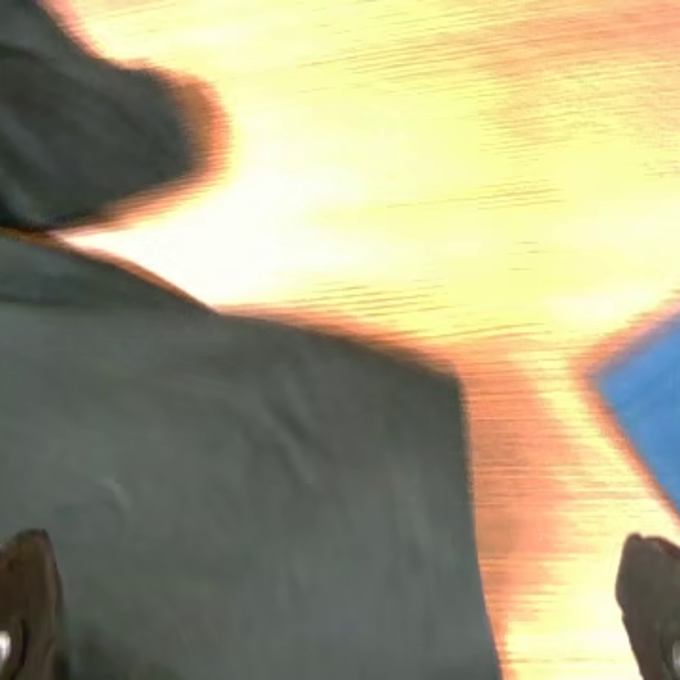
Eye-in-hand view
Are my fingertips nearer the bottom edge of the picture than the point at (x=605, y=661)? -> No.
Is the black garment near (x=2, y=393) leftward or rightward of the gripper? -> Left, as far as I can tell.
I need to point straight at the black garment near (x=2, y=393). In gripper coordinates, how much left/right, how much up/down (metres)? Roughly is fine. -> It's 0.15m left and 0.06m down in the gripper's frame.
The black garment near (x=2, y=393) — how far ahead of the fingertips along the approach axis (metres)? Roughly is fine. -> Roughly 0.16m.
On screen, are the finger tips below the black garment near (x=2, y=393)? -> Yes.
